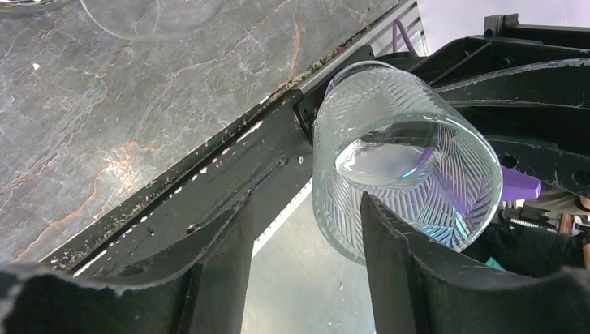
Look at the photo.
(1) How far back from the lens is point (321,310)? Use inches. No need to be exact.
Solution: ~21 inches
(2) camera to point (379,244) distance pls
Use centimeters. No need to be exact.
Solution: ~11 centimeters
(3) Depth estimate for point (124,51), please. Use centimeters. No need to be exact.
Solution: ~31 centimeters
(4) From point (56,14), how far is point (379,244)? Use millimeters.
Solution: ~299 millimeters
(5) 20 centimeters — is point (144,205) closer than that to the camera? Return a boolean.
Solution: false
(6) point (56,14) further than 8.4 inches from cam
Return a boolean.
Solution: true
